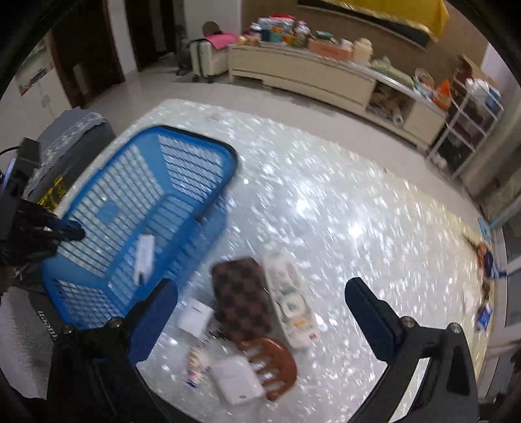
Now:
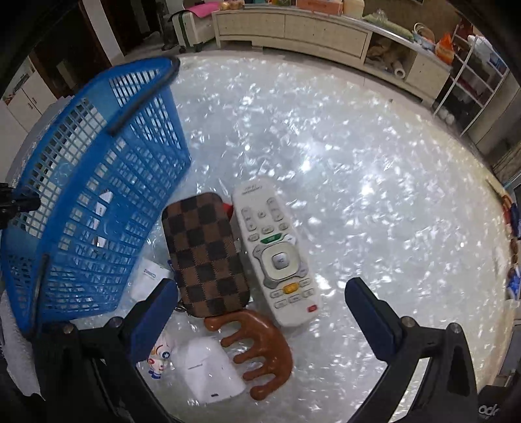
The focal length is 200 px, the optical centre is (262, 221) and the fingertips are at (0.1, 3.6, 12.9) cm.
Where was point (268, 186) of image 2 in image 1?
[287, 254]
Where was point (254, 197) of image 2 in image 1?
[277, 261]
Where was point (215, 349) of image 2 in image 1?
[244, 364]
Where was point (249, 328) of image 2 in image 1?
[269, 349]
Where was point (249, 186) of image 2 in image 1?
[274, 252]
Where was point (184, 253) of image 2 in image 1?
[228, 298]
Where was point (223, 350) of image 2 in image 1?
[250, 365]
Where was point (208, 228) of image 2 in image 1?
[246, 282]
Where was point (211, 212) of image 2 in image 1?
[249, 271]
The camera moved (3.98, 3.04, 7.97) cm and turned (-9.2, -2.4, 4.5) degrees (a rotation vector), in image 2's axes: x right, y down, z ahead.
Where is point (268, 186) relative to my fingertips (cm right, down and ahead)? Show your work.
Match in image 1: (287, 254)
Lens distortion: small
With the camera's turn undone = (287, 254) rotated by (9.2, 2.4, -4.5) degrees = (296, 219)
Shift in y = 219 - 186 = 33 px
Pixels from centre = 219 - 221 = -2 px
Depth = (focal length * move down - pixels from centre * move ahead) / shift = (200 * 3.04 - (-2) * 7.97) / 33 = (608 - (-15.94)) / 33 = 623.94 / 33 = 18.9 cm
Right of the camera = (x - centre x) * depth / focal length = (268 - 262) * 18.9 / 200 = 0.6 cm
Down from the camera = (y - centre y) * depth / focal length = (186 - 221) * 18.9 / 200 = -3.3 cm
From the fingertips = (right, down, depth) - fingertips = (0.6, -3.3, 18.9) - (0.1, 3.6, 12.9) = (0.5, -6.9, 6.0) cm
If I closed now, would that point be between the fingertips? no
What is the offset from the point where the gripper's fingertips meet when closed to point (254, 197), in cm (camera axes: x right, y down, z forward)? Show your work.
Match in image 1: (277, 261)
Lens distortion: small
With the camera's turn undone = (277, 261) rotated by (9.2, 2.4, -4.5) degrees = (287, 227)
Shift in x = 287 - 254 = 33 px
Pixels from centre = 287 - 262 = 25 px
Depth = (focal length * move right - pixels from centre * move ahead) / shift = (200 * 3.98 - 25 * 7.97) / 33 = (796 - 199.25) / 33 = 596.75 / 33 = 18.1 cm
Right of the camera = (x - centre x) * depth / focal length = (254 - 262) * 18.1 / 200 = -0.7 cm
Down from the camera = (y - centre y) * depth / focal length = (197 - 221) * 18.1 / 200 = -2.2 cm
From the fingertips = (right, down, depth) - fingertips = (-0.7, -2.2, 18.1) - (0.1, 3.6, 12.9) = (-0.8, -5.8, 5.2) cm
If I closed now, would that point be between the fingertips? no
